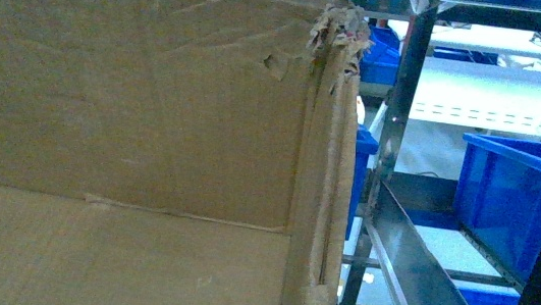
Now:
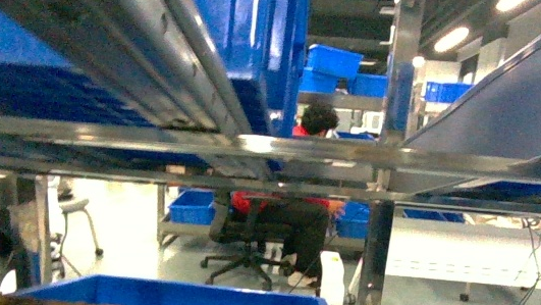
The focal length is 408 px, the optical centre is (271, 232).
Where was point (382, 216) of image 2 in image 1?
[419, 33]
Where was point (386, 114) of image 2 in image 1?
out of view
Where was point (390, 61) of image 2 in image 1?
out of view
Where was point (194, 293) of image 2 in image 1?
hidden
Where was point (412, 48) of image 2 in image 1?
out of view
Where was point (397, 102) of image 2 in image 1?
out of view
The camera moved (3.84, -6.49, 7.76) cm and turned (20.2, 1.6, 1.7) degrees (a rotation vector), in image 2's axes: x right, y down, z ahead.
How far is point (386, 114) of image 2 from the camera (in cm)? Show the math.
In image 1: out of view, so can't triangulate
Depth by eye ≈ 72.2 cm
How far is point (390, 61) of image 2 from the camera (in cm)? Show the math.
In image 1: out of view, so can't triangulate
Depth by eye ≈ 72.6 cm
